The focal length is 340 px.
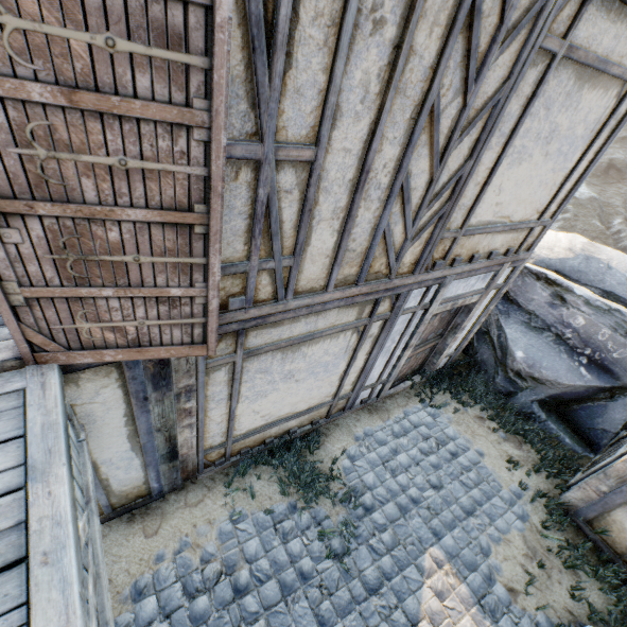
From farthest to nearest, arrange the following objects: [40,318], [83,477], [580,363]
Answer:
1. [580,363]
2. [83,477]
3. [40,318]

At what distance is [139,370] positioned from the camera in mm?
2818

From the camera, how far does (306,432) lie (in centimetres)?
565

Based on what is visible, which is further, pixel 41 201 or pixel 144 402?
pixel 144 402

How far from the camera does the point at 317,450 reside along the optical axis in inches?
216

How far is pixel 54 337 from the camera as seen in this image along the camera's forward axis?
2.11 m

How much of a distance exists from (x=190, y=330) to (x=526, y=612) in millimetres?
5654

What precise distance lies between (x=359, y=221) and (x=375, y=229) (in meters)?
0.26

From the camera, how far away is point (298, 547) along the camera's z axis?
4.41m

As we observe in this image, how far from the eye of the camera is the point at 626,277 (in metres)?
7.16

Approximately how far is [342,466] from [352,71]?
5107mm

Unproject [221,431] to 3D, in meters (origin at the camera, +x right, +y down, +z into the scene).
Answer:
(-1.18, 1.50, 4.30)

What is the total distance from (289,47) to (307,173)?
75cm

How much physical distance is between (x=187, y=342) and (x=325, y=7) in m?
2.20

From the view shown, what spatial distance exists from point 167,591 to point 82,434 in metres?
2.45

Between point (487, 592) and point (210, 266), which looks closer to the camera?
point (210, 266)

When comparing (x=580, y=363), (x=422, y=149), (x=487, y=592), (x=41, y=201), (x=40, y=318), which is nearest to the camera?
(x=41, y=201)

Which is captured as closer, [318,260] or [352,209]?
[352,209]

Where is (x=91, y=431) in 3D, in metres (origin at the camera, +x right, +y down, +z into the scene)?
(-2.01, 1.07, 3.04)

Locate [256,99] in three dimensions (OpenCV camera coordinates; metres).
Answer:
(-0.34, -1.26, 2.00)

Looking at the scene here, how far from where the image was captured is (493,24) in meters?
2.50

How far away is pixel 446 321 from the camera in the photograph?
607 centimetres

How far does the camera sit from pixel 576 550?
5122mm
